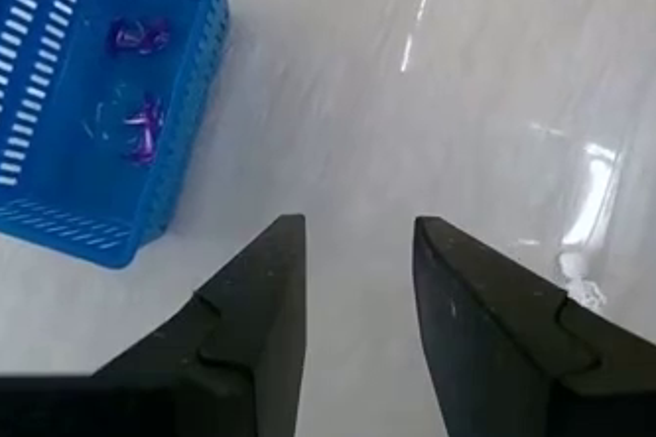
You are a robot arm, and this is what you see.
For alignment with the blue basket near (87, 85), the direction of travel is left.
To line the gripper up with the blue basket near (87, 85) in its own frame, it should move 0.129 m to the left and 0.040 m down.
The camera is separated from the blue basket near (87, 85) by 0.349 m.
